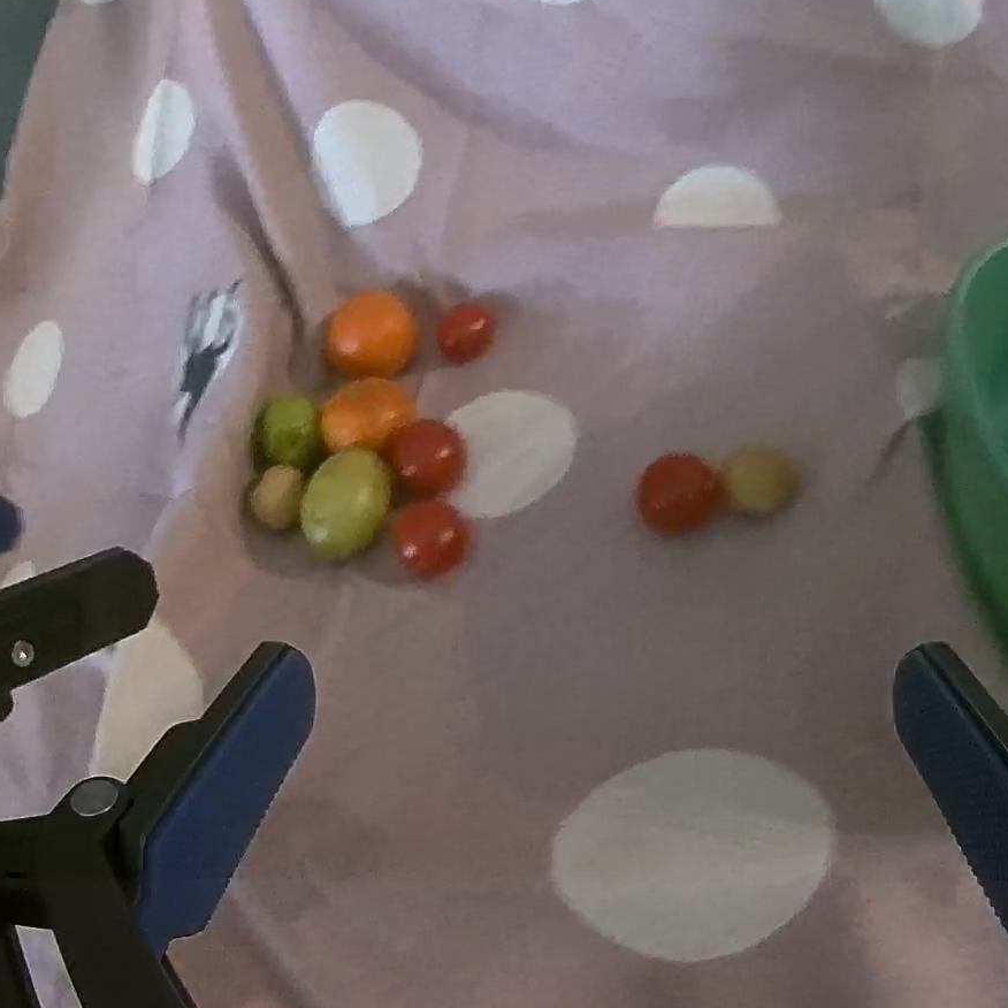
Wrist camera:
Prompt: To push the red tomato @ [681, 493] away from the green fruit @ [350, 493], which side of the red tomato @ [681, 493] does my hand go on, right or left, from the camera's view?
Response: left

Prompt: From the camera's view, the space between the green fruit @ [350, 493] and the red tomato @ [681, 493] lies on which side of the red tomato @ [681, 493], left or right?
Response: left

